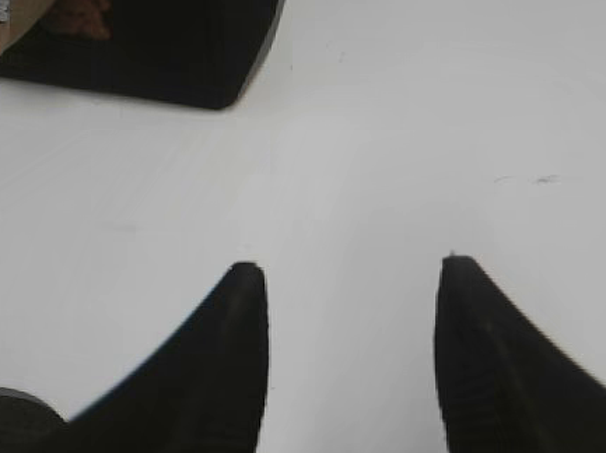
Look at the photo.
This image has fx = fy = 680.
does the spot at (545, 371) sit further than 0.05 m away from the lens yes
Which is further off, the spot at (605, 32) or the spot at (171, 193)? spot at (605, 32)
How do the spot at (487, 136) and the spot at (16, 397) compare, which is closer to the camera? spot at (16, 397)
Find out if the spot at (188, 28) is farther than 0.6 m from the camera no
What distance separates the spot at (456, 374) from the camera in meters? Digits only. 0.106
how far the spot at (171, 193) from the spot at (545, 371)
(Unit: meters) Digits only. 0.325
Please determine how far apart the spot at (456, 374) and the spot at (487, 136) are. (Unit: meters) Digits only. 0.325
